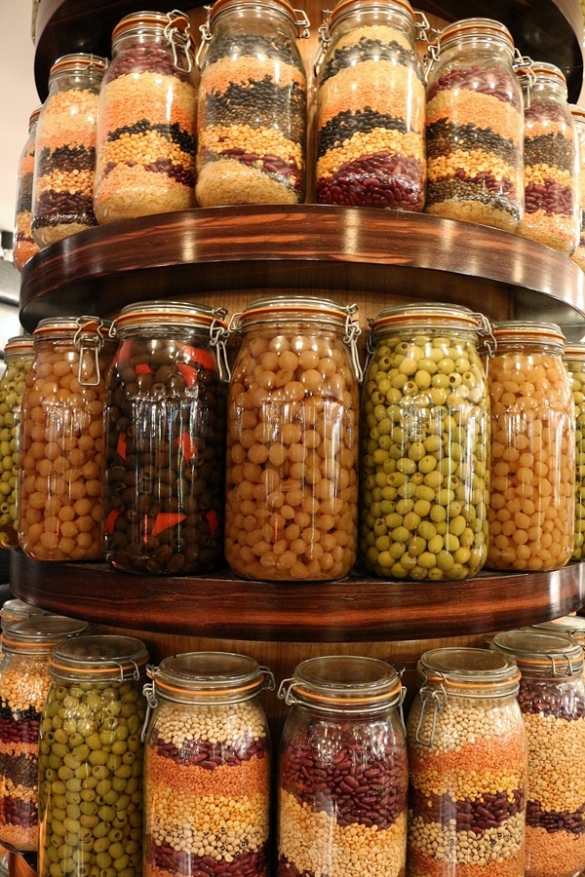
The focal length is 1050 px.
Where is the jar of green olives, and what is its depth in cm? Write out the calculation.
Location: (424, 445)
Edges: (420, 580), (428, 303)
Size in the image = √((428 − 420)² + (580 − 303)²) = 277 px
Physical size ≈ 27.0 cm
Depth = focal length × physical size / size in the image = 1050 × 27.0 / 277 = 102.3 cm
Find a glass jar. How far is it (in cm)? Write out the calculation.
Location: (293, 441)
Edges: (290, 578), (299, 295)
Size in the image = √((299 − 290)² + (578 − 295)²) = 283 px
Physical size ≈ 27.0 cm
Depth = focal length × physical size / size in the image = 1050 × 27.0 / 283 = 100.2 cm
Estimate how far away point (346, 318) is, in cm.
106.5
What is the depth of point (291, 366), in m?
1.016
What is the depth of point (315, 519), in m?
0.987
